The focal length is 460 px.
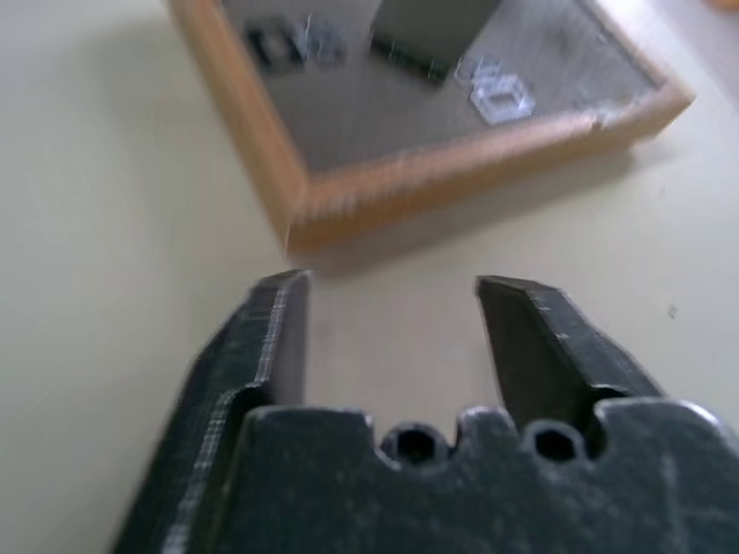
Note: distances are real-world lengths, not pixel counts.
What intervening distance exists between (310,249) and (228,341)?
0.062 m

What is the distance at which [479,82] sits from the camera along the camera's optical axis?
0.526 feet

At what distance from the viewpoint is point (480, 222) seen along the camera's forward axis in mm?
152

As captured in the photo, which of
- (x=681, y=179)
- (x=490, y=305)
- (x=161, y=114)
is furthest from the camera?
(x=681, y=179)

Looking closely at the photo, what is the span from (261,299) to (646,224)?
0.521 feet

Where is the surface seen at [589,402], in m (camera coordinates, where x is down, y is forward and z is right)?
(0.018, 0.064, 0.032)

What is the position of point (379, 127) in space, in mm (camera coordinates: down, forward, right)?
(-45, 138, 5)

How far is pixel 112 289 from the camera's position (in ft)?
0.377

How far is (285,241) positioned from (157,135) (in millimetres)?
56

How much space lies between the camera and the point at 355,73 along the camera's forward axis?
147 millimetres

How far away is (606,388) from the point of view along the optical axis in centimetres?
6.3

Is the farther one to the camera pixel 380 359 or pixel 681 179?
pixel 681 179

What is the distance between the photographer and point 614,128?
6.86 inches

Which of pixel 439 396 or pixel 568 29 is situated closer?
pixel 439 396

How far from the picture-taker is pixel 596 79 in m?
0.179

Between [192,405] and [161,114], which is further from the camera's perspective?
[161,114]

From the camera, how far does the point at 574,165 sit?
7.04 inches

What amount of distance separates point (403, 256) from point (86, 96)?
0.111 meters

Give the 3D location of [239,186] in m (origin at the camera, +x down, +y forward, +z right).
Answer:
(-0.027, 0.136, -0.037)

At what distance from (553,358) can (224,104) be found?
0.120 meters

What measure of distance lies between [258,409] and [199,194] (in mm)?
92

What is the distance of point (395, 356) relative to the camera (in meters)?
0.122

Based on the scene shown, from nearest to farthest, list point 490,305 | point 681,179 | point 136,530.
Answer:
1. point 136,530
2. point 490,305
3. point 681,179
